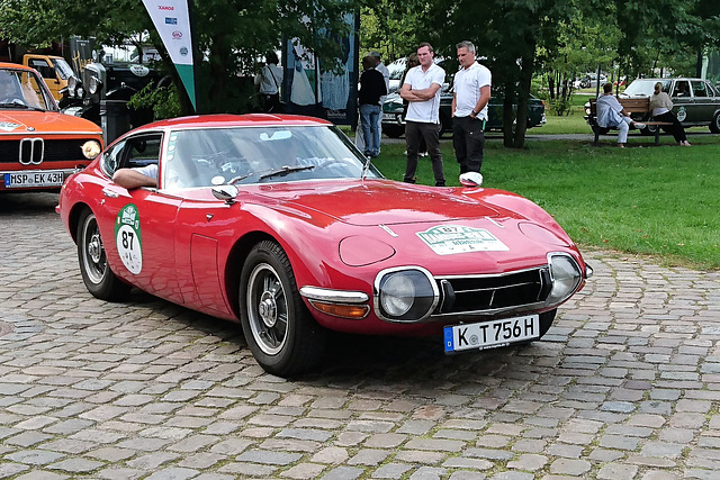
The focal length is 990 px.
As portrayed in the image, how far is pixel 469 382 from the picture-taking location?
4945mm

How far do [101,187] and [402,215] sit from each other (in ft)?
8.61

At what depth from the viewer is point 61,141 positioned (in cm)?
1141

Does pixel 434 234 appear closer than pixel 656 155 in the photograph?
Yes

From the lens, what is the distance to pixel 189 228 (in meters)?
5.57

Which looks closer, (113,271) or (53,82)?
(113,271)

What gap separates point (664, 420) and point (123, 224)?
3.60m

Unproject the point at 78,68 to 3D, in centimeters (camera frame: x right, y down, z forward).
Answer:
(-640, -391, 2239)

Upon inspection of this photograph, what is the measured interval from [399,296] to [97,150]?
7963 millimetres

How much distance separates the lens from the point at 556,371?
5172 millimetres

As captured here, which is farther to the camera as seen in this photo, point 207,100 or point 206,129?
point 207,100

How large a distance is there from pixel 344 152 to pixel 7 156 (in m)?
6.04

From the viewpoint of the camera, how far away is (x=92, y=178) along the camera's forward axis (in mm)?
7020

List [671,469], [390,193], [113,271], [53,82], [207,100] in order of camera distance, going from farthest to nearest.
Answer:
1. [53,82]
2. [207,100]
3. [113,271]
4. [390,193]
5. [671,469]

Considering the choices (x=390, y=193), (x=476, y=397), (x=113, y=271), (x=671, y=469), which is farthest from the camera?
(x=113, y=271)

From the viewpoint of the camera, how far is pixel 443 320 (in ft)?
15.1

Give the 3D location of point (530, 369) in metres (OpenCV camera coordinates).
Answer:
(0.90, 0.68, 5.21)

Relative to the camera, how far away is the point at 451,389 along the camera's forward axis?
4832mm

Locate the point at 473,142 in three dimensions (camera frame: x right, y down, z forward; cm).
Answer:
(139, -120, 1212)

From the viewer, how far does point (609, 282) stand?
7586 mm

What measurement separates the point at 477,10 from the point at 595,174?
5939mm

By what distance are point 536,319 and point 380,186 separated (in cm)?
149

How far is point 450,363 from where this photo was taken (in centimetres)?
529
